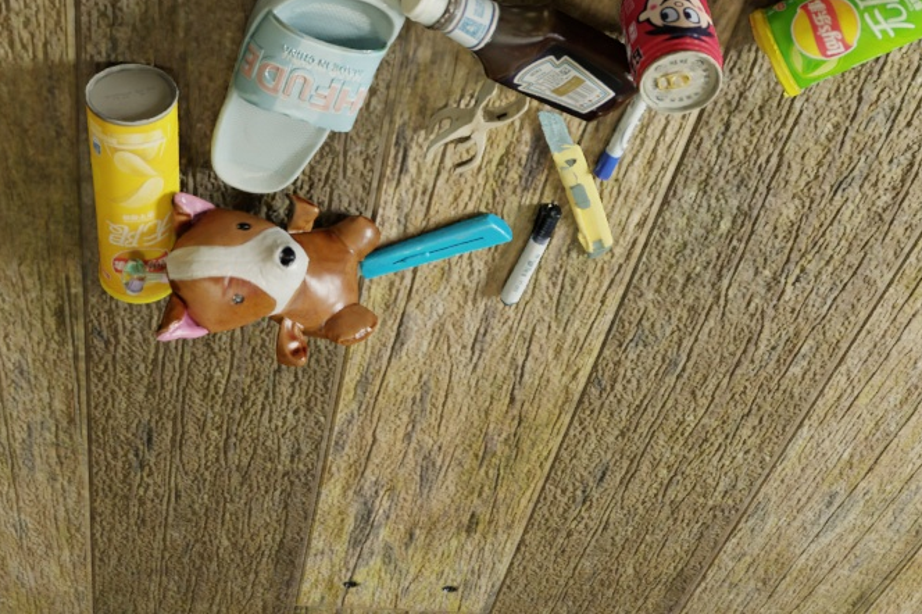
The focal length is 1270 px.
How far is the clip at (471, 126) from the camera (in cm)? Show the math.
Edges: (499, 83), (428, 157)
True span across the line of sight ≈ 8.2 cm
Span in pixels = √((499 - 428)² + (157 - 83)²) = 103 px
Distance = focal length · true span / span in pixels = 1270 · 8.2 / 103 = 101.1 cm
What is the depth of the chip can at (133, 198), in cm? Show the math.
Edges: (131, 63), (136, 304)
True span across the line of sight ≈ 19.5 cm
Span in pixels = √((136 - 131)² + (304 - 63)²) = 241 px
Distance = focal length · true span / span in pixels = 1270 · 19.5 / 241 = 102.8 cm
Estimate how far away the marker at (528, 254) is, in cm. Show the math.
Edges: (554, 203), (507, 305)
True span across the line of sight ≈ 10.2 cm
Span in pixels = √((554 - 507)² + (305 - 203)²) = 112 px
Distance = focal length · true span / span in pixels = 1270 · 10.2 / 112 = 115.7 cm
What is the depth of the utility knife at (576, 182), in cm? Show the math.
Edges: (547, 107), (597, 257)
True span across the line of sight ≈ 13.7 cm
Span in pixels = √((597 - 547)² + (257 - 107)²) = 158 px
Distance = focal length · true span / span in pixels = 1270 · 13.7 / 158 = 110.1 cm
